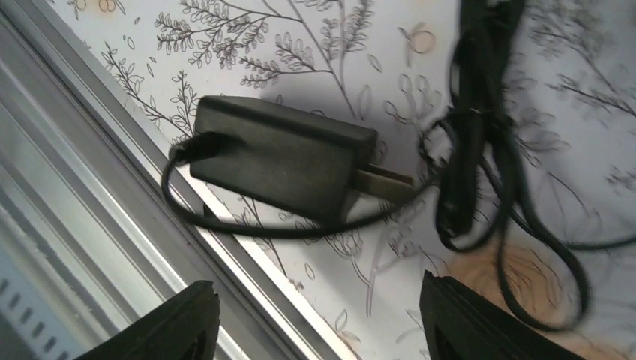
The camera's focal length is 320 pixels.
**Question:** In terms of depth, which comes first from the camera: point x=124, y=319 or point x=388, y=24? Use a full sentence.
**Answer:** Of point x=124, y=319 and point x=388, y=24, the camera is closer to point x=388, y=24.

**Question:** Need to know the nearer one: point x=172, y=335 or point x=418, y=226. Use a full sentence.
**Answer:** Comparing point x=172, y=335 with point x=418, y=226, the nearer to the camera is point x=172, y=335.

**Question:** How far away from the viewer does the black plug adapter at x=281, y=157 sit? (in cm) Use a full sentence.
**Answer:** Seen from the camera, the black plug adapter at x=281, y=157 lies at a depth of 8.8 cm.

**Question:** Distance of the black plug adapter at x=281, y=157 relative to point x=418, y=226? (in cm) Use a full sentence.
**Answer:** The distance of point x=418, y=226 from the black plug adapter at x=281, y=157 is about 5.6 cm.

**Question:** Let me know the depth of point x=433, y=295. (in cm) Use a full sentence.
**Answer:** The z-distance from the camera to point x=433, y=295 is 9.4 cm.

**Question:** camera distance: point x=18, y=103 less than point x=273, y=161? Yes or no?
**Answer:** no

